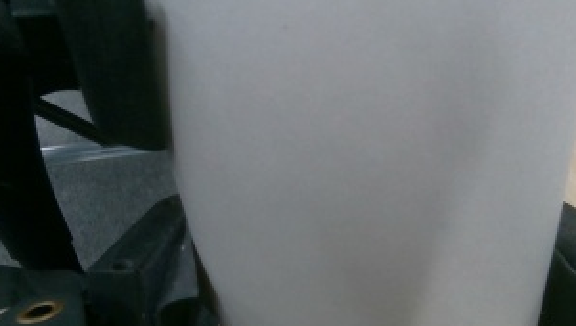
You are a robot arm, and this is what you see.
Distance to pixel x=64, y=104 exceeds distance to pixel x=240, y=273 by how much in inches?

56.9

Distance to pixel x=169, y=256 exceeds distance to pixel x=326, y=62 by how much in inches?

1.3

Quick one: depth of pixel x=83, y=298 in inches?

2.6

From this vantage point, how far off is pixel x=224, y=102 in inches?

2.0

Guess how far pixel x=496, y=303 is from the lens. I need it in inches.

2.3

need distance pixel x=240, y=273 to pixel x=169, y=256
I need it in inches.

0.9

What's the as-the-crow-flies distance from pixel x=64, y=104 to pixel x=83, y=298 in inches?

64.4

